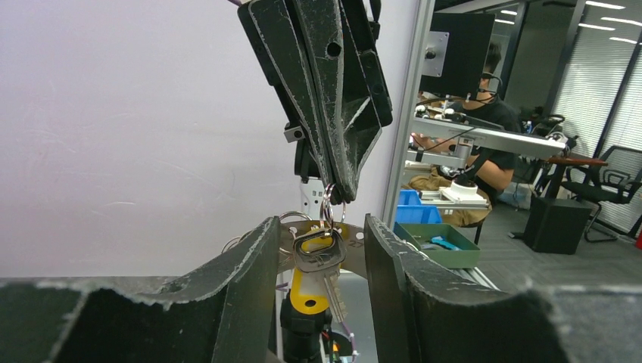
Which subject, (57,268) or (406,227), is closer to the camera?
(57,268)

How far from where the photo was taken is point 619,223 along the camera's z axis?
3.142 m

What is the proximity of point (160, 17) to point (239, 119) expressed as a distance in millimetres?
257

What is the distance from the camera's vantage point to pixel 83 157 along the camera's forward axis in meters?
0.733

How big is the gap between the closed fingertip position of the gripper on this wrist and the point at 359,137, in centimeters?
8.8

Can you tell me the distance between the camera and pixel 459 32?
83.2 cm

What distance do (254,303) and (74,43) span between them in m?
0.820

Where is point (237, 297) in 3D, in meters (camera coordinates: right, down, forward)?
(-0.021, 0.027, 0.076)

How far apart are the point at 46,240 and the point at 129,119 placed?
0.368 m

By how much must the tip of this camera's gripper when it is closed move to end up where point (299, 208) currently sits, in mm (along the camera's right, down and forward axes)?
(-68, 49, 704)

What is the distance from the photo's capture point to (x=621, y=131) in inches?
129.16

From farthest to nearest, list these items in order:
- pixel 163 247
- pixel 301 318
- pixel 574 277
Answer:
pixel 574 277, pixel 163 247, pixel 301 318

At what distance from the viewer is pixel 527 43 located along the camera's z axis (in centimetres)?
419.0

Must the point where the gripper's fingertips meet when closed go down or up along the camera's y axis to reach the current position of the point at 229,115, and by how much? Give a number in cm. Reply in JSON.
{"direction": "up", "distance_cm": 17.3}

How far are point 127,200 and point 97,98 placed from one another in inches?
9.36

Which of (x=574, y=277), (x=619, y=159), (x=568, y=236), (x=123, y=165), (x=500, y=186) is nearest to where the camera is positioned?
(x=123, y=165)

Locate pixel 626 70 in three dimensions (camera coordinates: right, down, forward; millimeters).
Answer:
(3025, -1127, 3264)

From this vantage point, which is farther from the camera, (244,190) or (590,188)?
(590,188)

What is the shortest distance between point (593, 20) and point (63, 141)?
4851 mm

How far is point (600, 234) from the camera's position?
3.125 meters

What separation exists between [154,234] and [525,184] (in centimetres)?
391.4

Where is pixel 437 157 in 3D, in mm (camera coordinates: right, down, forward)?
(313, -69, 920)

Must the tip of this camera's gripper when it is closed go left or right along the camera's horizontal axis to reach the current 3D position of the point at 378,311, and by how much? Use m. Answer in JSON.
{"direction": "right", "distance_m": 0.019}

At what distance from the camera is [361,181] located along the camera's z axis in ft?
2.781

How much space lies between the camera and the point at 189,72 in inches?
28.05

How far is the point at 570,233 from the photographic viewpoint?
8.776ft

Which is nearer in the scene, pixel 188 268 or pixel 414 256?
pixel 414 256
